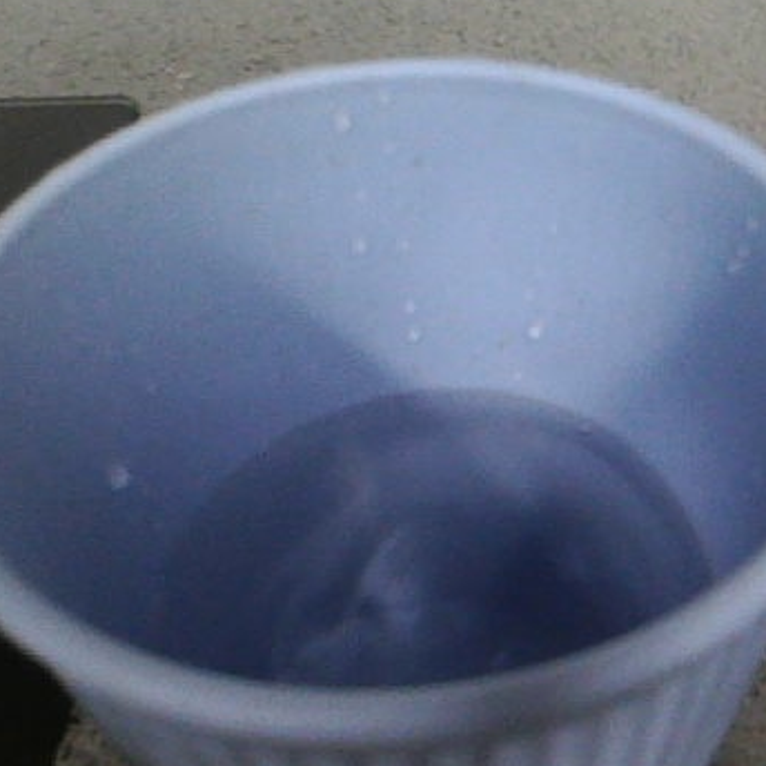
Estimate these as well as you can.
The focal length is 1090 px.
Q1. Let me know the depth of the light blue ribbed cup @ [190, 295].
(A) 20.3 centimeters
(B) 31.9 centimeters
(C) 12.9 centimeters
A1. C

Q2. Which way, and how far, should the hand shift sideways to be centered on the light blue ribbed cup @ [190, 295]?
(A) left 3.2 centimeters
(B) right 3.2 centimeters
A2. A

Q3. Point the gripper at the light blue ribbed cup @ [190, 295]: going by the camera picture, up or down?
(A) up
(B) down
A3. A

